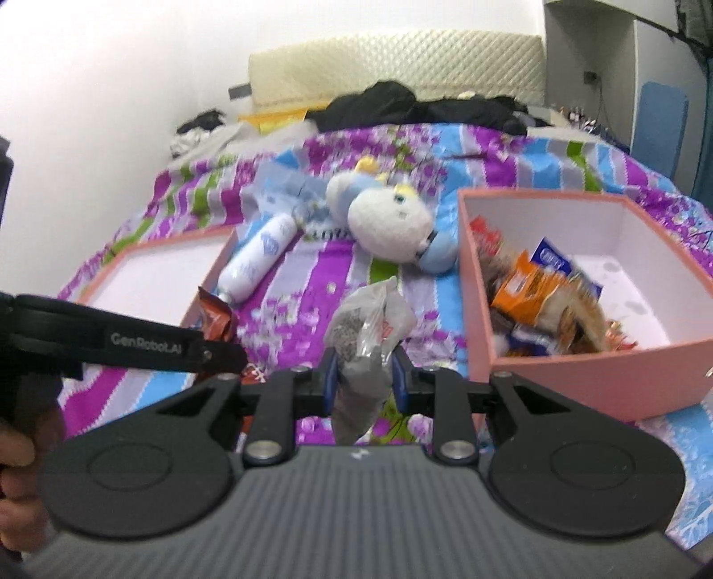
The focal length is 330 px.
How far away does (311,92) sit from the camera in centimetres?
178.1

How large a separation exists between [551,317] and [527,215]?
0.772 feet

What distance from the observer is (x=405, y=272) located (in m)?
0.510

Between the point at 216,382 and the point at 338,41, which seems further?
the point at 338,41

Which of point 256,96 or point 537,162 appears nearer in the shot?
point 537,162

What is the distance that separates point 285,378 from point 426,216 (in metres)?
0.416

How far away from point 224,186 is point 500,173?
67.7 centimetres

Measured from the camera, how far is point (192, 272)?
0.578 metres

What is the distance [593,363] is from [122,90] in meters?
2.015

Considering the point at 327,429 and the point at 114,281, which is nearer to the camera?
the point at 327,429

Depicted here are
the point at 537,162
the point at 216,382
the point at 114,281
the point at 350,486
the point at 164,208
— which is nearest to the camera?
the point at 350,486

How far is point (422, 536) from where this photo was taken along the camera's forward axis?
3.6 cm

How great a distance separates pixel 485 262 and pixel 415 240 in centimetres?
12.0

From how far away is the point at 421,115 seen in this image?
0.865 m

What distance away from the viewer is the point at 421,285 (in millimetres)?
484

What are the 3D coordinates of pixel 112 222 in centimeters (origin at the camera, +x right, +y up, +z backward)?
(-121.6, 25.8, -126.2)

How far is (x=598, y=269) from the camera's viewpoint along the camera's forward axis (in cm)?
45.5

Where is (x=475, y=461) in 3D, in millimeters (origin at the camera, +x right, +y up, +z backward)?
(21, -35, -53)

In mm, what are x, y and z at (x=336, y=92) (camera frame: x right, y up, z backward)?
(-153, 1097, -1769)

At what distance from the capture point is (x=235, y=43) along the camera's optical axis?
167.9cm

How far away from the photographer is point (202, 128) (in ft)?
5.779

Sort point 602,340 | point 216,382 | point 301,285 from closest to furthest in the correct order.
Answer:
point 216,382 < point 602,340 < point 301,285

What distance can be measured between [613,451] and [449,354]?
1.091 feet
